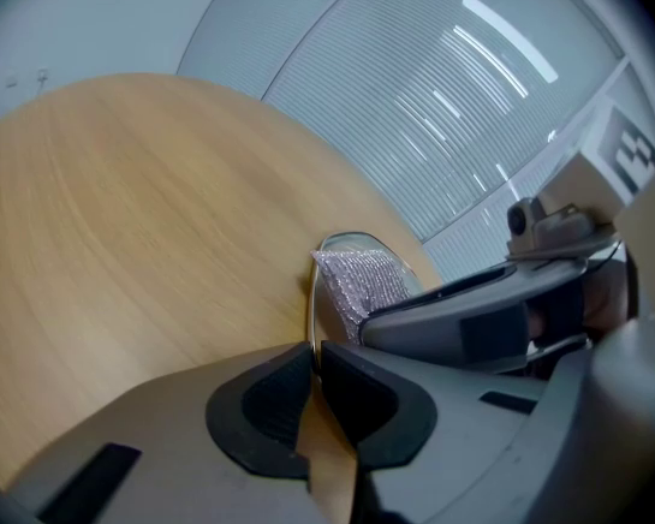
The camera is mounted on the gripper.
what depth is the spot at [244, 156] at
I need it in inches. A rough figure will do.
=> 8 inches
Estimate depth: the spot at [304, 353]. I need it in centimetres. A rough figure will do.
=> 10 centimetres
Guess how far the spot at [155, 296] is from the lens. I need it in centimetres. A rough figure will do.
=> 7 centimetres
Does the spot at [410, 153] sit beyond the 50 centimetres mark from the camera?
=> Yes
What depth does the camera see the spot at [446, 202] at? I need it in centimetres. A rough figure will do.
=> 64 centimetres
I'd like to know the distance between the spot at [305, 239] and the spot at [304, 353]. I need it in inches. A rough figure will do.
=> 5 inches
